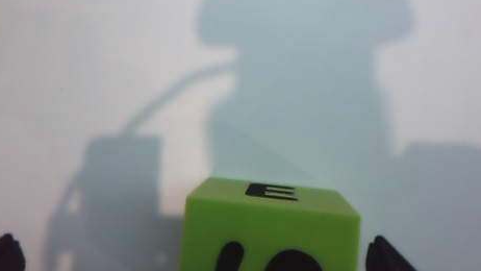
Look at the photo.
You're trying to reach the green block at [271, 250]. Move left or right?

Confirmed: right.

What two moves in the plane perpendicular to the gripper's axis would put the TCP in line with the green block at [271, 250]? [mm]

It's 17 mm right and 35 mm down in the gripper's frame.

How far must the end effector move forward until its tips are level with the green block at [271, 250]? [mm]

Still 28 mm.

